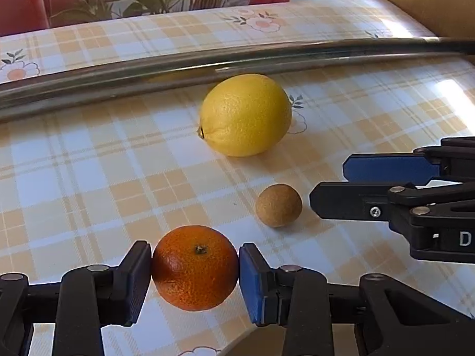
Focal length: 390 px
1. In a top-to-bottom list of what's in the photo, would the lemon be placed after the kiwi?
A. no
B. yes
A
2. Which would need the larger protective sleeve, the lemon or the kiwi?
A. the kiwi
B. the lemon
B
